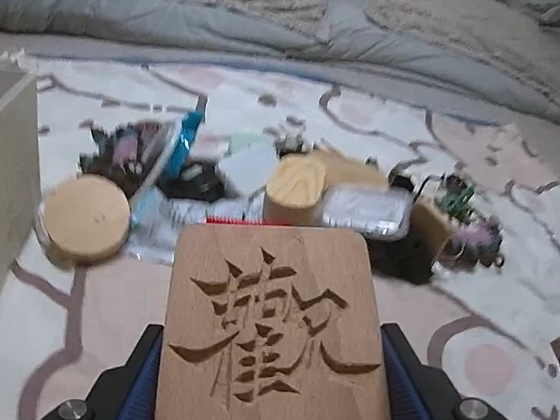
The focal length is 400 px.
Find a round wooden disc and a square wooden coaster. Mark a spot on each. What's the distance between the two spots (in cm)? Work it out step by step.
Round wooden disc: pixel (85, 218), depth ≈ 26.8 cm
Square wooden coaster: pixel (270, 369), depth ≈ 10.1 cm
Difference in the image plane ≈ 14.3 cm
Depth difference = 26.8 − 10.1 = 16.7 cm
Straight-line distance = √(difference in the image plane² + depth difference²) = √(14.3² + 16.7²) = 22.0 cm
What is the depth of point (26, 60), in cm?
48.8
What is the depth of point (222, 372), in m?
0.101
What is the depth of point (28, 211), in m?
0.262
